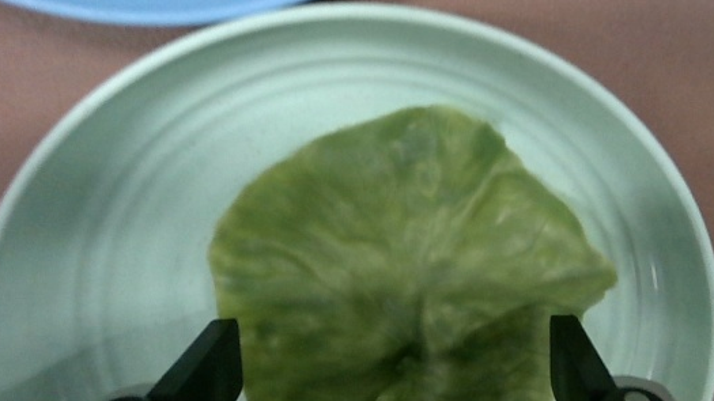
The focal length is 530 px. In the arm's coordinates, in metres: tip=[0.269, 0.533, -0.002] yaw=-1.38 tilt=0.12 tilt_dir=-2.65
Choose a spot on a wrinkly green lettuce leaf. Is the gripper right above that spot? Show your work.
Wrinkly green lettuce leaf: pixel (401, 273)
Spot straight below the gripper: (397, 324)
Offset right in the image ≈ 0.002 m
Offset up in the image ≈ 0.024 m
Image right, in the arm's axes = (cos(yaw), sin(yaw)) = (cos(-1.38), sin(-1.38)) = (0.190, -0.982)
Image up, in the arm's axes = (-sin(yaw), cos(yaw)) = (0.982, 0.190)
Move = offset right · image right + offset up · image up = 0.002 · (0.190, -0.982) + 0.024 · (0.982, 0.190) = (0.024, 0.003) m
Goal = tip + move = (0.269, 0.533) + (0.024, 0.003) = (0.293, 0.536) m
Length of the move = √(0.024² + 0.003²) = 0.024 m
Lined up (within 0.02 m)? 0.024 ≥ 0.02, so no
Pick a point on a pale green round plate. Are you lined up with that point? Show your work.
Pale green round plate: pixel (116, 199)
Spot straight below the gripper: (397, 324)
Offset right in the image ≈ -0.073 m
Offset up in the image ≈ 0.048 m
Image right, in the arm's axes = (cos(yaw), sin(yaw)) = (cos(-1.38), sin(-1.38)) = (0.190, -0.982)
Image up, in the arm's axes = (-sin(yaw), cos(yaw)) = (0.982, 0.190)
Move = offset right · image right + offset up · image up = -0.073 · (0.190, -0.982) + 0.048 · (0.982, 0.190) = (0.033, 0.081) m
Goal = tip + move = (0.269, 0.533) + (0.033, 0.081) = (0.302, 0.614) m
Length of the move = √(0.033² + 0.081²) = 0.087 m
Lined up (within 0.02 m)? 0.087 ≥ 0.02, so no
